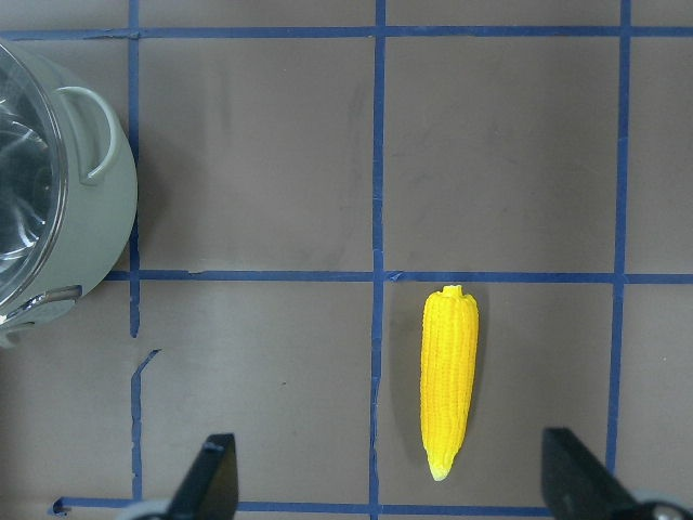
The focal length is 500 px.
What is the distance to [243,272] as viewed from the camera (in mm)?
502

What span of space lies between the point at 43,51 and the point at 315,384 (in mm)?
426

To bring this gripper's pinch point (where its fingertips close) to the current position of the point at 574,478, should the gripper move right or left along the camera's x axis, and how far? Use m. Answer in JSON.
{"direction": "right", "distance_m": 0.044}

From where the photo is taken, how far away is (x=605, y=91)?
48.4 centimetres

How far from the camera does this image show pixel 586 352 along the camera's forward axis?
0.498m

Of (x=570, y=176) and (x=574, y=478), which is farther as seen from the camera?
(x=570, y=176)

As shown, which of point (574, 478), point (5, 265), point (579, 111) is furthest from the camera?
point (579, 111)

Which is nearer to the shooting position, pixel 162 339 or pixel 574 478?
pixel 574 478

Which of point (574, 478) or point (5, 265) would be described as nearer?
point (574, 478)

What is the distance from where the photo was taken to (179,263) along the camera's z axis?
0.503 m

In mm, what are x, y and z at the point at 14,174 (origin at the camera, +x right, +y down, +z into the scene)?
(-303, -79, 456)

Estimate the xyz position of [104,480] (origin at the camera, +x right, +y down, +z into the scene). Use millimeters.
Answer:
(-251, 226, 517)

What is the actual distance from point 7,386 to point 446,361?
44.5 cm

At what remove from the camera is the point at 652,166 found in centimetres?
48.7

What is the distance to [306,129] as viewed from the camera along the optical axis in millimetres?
493

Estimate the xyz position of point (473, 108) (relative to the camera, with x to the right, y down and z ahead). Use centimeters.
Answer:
(12.2, -14.9, 48.8)

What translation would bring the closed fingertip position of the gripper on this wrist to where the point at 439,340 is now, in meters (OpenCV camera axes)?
(0.071, 0.014, 0.299)

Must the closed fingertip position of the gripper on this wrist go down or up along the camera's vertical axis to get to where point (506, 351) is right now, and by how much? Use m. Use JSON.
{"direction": "down", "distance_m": 0.031}

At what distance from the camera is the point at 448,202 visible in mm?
494

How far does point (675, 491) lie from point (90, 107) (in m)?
0.644

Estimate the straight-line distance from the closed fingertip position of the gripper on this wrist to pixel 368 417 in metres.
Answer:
0.361

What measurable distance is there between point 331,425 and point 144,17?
1.455ft

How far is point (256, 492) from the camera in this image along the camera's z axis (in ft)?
1.686

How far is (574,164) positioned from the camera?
19.23 inches

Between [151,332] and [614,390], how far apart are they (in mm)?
468

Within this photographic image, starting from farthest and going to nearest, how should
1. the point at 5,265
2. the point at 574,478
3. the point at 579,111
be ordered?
the point at 579,111 → the point at 5,265 → the point at 574,478

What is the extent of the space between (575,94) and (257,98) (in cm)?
30.9
